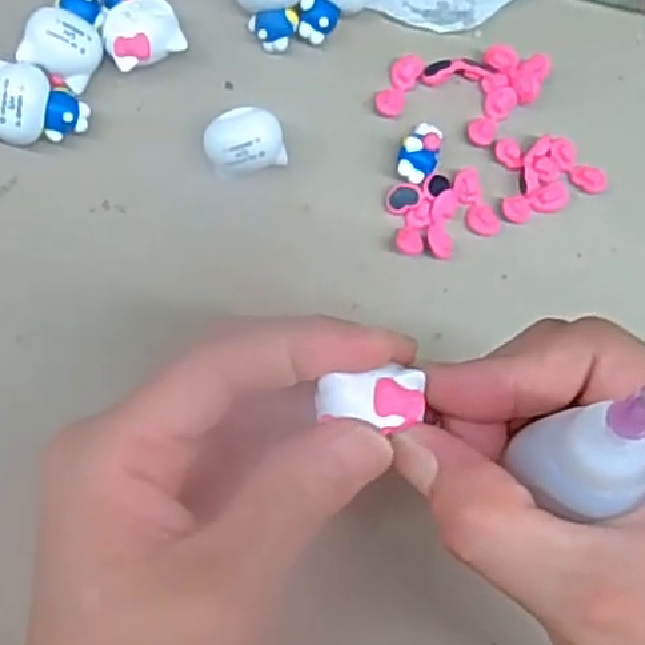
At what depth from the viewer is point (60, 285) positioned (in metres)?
0.279

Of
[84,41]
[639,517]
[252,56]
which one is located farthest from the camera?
[252,56]

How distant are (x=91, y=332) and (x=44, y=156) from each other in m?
0.064

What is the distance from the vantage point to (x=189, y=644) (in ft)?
0.582

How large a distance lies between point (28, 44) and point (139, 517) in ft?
0.556

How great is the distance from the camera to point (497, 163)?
30.9cm

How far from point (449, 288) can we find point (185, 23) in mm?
134

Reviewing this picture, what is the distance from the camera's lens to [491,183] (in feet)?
1.010

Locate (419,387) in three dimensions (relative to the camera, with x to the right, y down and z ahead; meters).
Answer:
(0.022, 0.015, 0.204)

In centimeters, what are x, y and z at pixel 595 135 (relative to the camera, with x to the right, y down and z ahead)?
(9.8, -6.9, 31.9)

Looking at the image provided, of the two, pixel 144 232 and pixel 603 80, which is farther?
pixel 603 80

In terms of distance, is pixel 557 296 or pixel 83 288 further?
pixel 557 296

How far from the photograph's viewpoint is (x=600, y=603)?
182 millimetres

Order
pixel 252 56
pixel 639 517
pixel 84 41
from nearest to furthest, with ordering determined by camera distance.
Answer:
pixel 639 517, pixel 84 41, pixel 252 56

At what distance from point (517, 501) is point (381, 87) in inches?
6.82

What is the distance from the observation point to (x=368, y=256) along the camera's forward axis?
0.299 metres

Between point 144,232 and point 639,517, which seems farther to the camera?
point 144,232

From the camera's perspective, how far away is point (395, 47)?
309mm

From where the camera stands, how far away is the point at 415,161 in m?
0.297

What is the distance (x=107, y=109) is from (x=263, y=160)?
0.060m

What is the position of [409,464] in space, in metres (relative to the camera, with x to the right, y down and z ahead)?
(0.020, 0.032, 0.199)

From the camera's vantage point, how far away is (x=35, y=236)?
28.2 cm

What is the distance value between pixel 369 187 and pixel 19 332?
0.131m
